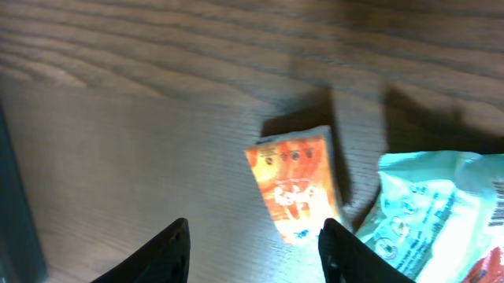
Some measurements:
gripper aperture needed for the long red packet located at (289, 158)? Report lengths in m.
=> The true width of the long red packet located at (289, 158) is 0.045 m.
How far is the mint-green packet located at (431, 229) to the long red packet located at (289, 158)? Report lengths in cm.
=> The long red packet located at (289, 158) lies at a distance from the mint-green packet located at (431, 229) of about 8.1 cm.
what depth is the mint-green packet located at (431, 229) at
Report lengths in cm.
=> In camera coordinates, the mint-green packet located at (431, 229) has a depth of 13.1 cm.
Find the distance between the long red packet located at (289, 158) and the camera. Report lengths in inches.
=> The range from the camera to the long red packet located at (289, 158) is 5.8 in.
